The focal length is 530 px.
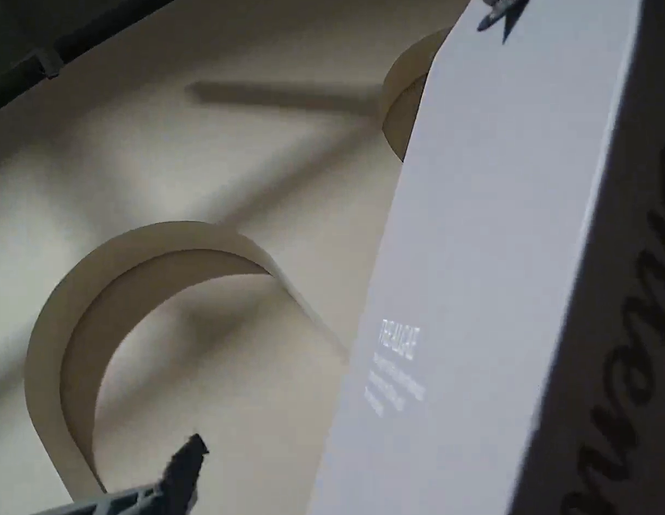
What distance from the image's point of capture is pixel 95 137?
1.80 meters

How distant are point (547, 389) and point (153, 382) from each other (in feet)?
5.48

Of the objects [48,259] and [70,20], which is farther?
[70,20]

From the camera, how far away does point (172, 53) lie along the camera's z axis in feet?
6.39

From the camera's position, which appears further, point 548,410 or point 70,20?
point 70,20

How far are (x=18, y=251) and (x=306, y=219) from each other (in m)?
0.90

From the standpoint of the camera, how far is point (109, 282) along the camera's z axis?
173.0cm

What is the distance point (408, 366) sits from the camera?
12.5 cm

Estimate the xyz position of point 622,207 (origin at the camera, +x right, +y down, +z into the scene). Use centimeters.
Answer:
(3.6, -0.7, 6.4)

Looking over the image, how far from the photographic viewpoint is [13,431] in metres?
1.37

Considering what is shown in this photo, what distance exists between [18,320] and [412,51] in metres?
1.52

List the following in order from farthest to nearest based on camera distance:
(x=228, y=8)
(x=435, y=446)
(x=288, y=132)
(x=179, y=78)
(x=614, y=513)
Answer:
(x=228, y=8)
(x=179, y=78)
(x=288, y=132)
(x=435, y=446)
(x=614, y=513)

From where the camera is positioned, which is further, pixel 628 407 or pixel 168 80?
pixel 168 80

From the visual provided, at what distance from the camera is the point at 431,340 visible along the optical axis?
0.11 metres

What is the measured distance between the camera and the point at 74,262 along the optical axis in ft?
5.22

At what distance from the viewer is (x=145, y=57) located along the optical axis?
1.95 m

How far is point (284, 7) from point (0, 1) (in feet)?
4.91

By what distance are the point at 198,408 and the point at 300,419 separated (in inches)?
12.12

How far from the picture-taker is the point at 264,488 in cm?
141.5

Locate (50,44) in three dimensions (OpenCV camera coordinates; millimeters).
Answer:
(-1021, -782, 1938)

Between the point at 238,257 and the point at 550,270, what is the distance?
5.623 feet

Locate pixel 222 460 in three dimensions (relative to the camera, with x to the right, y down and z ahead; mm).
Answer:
(-322, 569, 1462)

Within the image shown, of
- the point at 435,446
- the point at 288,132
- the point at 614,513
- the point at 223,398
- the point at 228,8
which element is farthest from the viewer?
the point at 228,8
